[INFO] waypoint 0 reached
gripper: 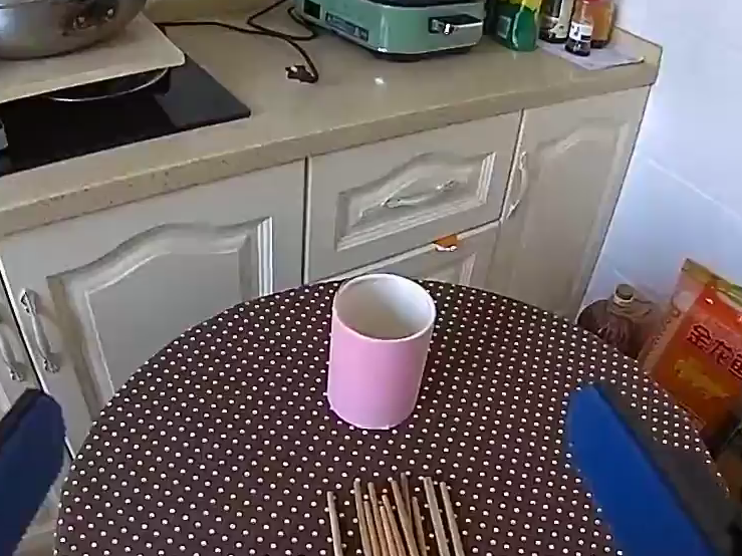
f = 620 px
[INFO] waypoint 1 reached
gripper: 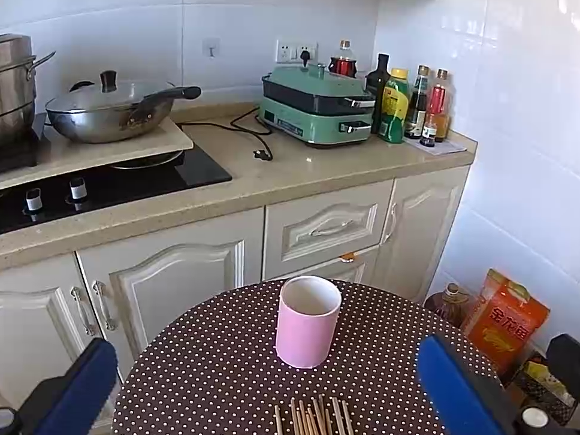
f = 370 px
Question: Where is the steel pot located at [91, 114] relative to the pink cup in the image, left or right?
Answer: left

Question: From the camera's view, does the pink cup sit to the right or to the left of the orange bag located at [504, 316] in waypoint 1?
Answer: left

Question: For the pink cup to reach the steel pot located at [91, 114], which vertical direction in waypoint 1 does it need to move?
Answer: up

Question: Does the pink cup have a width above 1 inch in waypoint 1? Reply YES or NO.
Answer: YES

